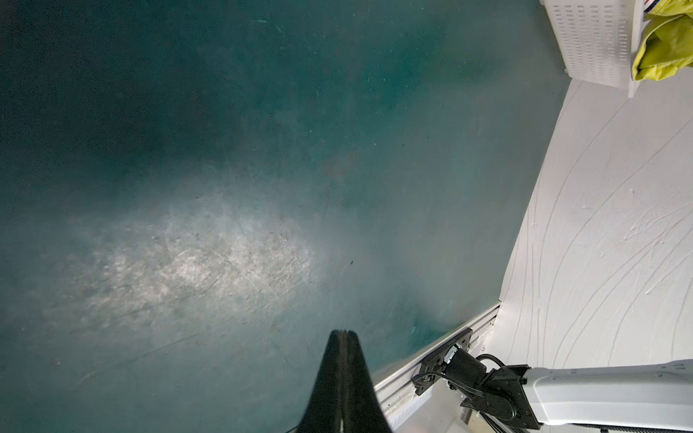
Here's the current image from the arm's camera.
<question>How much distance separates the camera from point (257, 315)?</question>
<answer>Roughly 17.9 centimeters</answer>
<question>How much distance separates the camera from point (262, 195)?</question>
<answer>Roughly 15.6 centimeters</answer>
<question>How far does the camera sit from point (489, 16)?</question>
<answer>Roughly 26.4 centimeters</answer>
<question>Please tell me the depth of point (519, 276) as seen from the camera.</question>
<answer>Roughly 65.4 centimeters</answer>
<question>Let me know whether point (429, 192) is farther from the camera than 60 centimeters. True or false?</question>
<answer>False</answer>
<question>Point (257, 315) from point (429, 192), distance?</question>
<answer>Roughly 21.4 centimeters</answer>
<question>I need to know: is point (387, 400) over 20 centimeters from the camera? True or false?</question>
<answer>True</answer>
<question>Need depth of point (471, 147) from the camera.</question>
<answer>Roughly 31.9 centimeters</answer>
